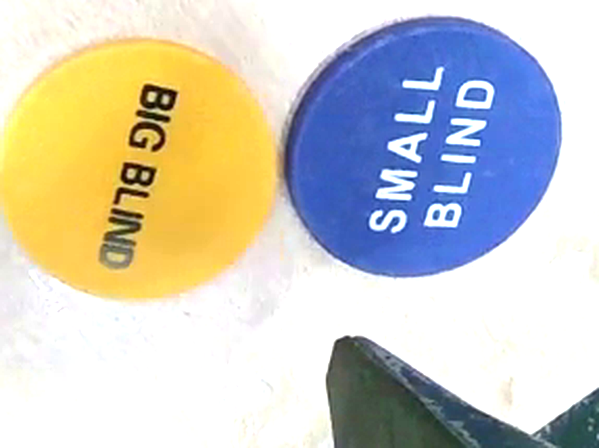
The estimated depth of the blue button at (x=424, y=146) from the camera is 6.3 inches.
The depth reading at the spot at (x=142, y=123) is 5.8 inches.
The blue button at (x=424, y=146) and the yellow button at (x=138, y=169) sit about 1.9 inches from each other.
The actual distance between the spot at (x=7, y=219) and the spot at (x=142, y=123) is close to 1.2 inches.
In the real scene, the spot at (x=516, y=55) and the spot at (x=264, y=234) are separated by 2.1 inches, point to point.
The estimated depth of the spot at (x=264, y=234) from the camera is 6.5 inches.
